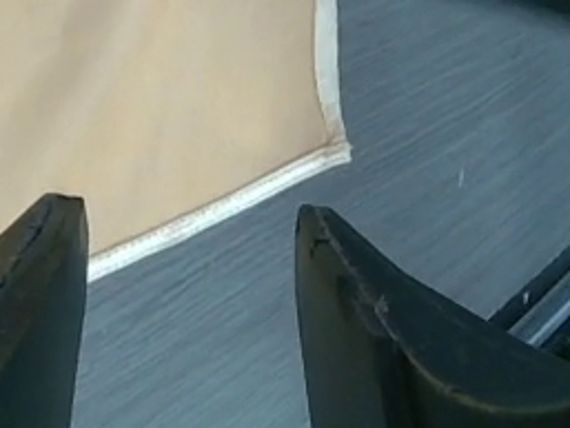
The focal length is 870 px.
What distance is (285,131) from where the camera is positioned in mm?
327

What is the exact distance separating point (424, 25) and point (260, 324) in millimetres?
153

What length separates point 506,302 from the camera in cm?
52.7

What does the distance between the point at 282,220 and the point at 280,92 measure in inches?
2.04

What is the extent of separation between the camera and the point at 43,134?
24.3 cm

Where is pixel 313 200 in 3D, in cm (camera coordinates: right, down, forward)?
(1.1, -0.6, 35.4)

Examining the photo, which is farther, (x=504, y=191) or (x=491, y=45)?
(x=504, y=191)

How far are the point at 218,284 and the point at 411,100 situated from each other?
13.4 cm

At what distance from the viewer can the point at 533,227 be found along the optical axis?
53.3 centimetres

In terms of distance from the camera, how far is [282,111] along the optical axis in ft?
1.061

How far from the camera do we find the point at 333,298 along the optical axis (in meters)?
0.106

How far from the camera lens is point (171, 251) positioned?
0.297 meters

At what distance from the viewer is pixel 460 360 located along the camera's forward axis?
8.3 cm

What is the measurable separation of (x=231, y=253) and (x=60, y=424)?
198mm

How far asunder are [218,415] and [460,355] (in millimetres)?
265

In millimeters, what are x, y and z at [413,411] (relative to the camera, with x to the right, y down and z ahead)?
(10, 15, 72)

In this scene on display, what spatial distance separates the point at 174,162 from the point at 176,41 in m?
0.040

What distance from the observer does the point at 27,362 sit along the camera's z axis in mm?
98

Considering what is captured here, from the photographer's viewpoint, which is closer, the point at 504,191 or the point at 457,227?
the point at 457,227

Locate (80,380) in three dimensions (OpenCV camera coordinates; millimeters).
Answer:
(-65, 52, 279)
